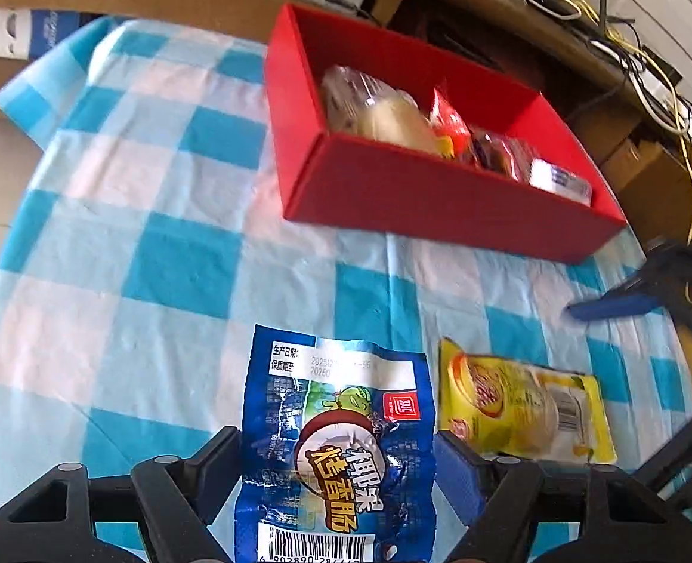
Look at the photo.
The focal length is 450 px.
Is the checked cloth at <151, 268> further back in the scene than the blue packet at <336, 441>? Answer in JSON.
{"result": true}

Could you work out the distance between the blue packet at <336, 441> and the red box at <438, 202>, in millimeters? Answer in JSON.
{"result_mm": 178}

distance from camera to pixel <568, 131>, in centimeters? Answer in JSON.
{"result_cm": 38.5}

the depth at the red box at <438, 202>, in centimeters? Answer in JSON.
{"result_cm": 27.0}

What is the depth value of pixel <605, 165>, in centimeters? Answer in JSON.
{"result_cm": 61.2}

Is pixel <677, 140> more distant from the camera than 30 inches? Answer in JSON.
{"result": false}

